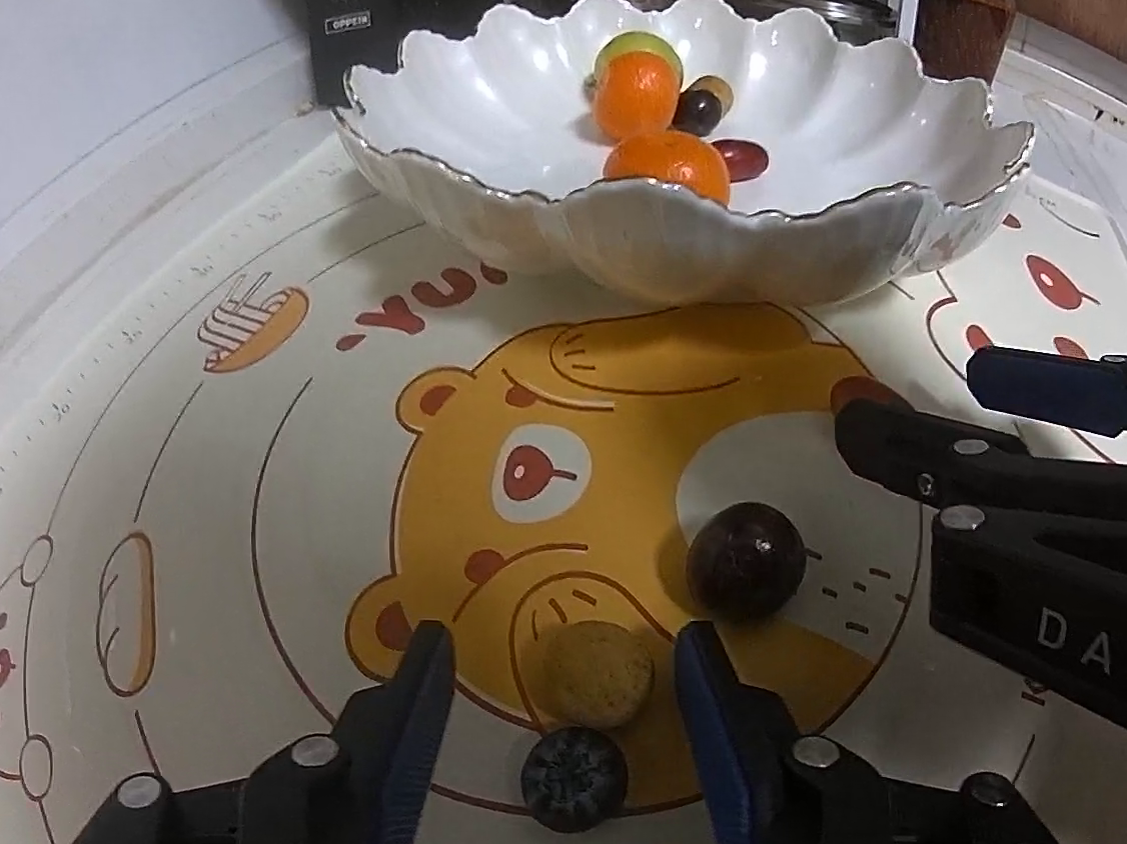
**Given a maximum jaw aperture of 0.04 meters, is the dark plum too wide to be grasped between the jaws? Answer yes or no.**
No

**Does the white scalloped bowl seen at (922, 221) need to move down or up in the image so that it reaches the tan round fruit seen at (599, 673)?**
Down

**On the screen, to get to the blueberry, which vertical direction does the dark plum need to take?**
Down

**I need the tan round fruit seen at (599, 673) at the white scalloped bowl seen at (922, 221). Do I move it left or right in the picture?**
Right

